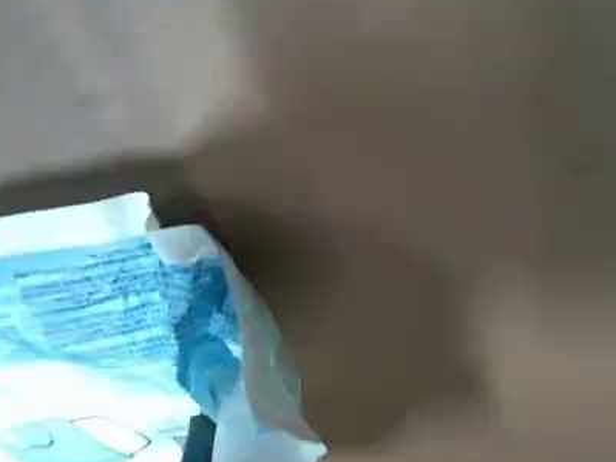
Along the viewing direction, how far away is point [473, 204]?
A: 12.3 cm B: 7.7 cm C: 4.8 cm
A
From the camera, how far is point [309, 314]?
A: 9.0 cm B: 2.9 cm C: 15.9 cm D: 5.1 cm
C
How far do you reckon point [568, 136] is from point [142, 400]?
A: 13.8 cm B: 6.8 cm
A
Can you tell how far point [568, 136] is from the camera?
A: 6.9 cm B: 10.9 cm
B
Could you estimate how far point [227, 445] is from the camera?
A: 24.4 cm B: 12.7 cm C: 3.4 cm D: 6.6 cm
B
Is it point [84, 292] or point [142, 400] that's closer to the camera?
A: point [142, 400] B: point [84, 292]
B
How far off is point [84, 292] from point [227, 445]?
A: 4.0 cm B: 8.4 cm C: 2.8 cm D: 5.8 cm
D
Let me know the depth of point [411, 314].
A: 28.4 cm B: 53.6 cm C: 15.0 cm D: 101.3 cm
C
